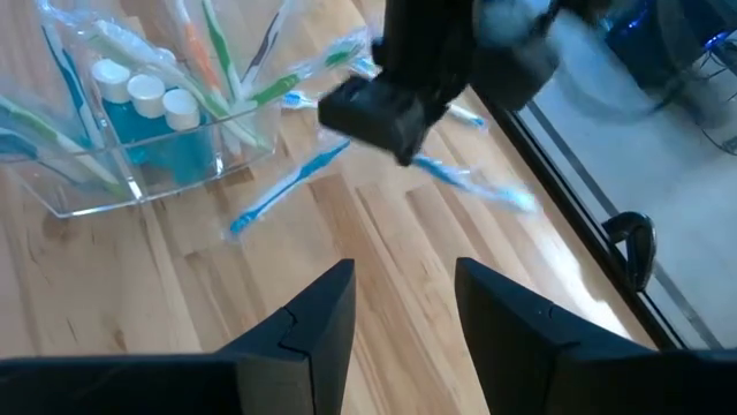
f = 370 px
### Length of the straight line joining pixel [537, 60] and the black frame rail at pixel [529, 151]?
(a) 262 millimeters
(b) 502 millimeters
(a) 262 millimeters

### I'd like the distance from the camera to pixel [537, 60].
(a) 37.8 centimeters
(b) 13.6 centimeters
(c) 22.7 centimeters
(c) 22.7 centimeters

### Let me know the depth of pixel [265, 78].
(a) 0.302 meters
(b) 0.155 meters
(a) 0.302 meters

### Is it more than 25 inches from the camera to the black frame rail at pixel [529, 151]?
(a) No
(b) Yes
(a) No

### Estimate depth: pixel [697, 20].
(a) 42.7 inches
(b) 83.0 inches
(b) 83.0 inches

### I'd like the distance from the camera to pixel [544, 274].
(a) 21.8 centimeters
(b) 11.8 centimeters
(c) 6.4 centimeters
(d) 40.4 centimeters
(d) 40.4 centimeters

